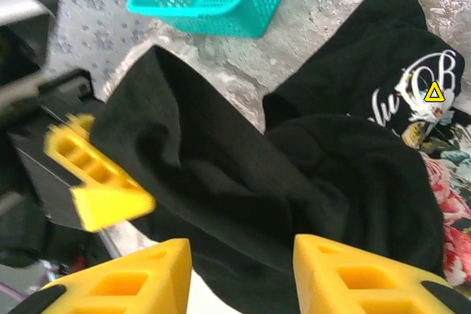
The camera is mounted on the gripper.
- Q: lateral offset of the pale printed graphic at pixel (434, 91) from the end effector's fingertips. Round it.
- right: 7 inches
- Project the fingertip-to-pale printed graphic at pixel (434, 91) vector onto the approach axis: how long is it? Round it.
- 7 inches
